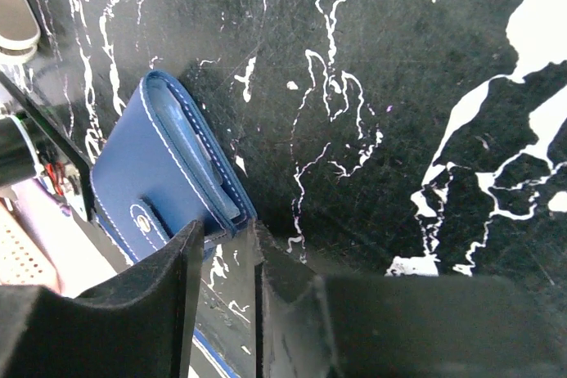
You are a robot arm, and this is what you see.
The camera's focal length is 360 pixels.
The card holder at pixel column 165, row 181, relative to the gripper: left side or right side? left
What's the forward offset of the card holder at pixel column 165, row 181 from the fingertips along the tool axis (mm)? 16
